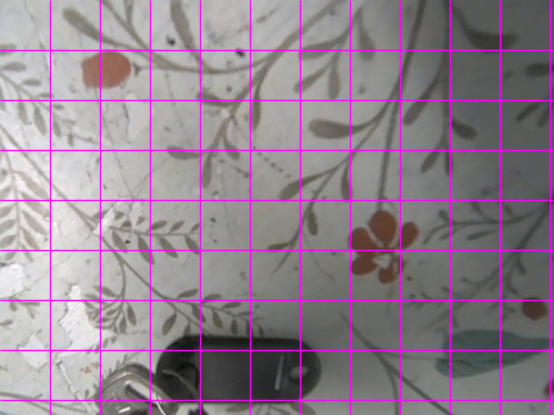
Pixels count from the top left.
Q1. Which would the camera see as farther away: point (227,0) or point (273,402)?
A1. Point (273,402)

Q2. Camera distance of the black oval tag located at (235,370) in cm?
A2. 10.8 cm

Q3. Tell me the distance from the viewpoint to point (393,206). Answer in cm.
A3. 10.3 cm

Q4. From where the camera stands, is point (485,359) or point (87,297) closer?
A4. Point (87,297)

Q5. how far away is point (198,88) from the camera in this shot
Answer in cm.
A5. 8.1 cm

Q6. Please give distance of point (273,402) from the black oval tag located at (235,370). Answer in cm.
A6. 1.8 cm

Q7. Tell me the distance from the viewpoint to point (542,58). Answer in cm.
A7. 9.9 cm

